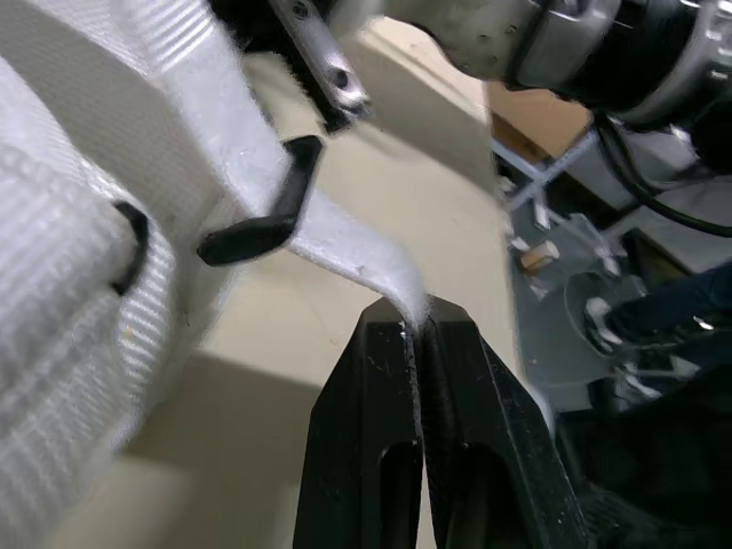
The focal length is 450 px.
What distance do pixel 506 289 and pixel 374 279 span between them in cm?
14.4

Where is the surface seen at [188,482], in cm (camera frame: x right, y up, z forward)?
(-3.8, -4.4, 9.5)

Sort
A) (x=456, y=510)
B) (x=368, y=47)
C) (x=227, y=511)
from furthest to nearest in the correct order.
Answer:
1. (x=368, y=47)
2. (x=227, y=511)
3. (x=456, y=510)

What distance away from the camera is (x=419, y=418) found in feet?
0.207

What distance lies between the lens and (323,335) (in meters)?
0.137

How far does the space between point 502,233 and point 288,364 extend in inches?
5.84

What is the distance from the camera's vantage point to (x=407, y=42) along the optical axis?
0.291 meters

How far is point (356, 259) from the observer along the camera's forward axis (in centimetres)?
7.8

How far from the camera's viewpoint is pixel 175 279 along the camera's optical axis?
8.1 centimetres

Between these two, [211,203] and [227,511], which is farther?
[227,511]

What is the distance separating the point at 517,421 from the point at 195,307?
0.211 ft

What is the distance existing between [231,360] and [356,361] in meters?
0.055

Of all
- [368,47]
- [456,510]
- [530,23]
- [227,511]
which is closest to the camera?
[456,510]

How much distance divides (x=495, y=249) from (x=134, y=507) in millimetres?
181

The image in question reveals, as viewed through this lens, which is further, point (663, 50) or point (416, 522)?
point (663, 50)

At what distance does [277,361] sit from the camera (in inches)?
4.83

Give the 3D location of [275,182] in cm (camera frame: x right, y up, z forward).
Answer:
(-1.5, 1.5, 7.3)

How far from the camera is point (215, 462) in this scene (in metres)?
0.100

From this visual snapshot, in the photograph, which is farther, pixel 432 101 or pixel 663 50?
pixel 432 101

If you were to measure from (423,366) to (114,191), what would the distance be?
0.190 ft

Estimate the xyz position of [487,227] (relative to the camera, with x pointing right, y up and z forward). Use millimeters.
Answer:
(61, 25, 227)

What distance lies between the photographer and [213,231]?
74 millimetres

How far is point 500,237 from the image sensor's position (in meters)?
0.229
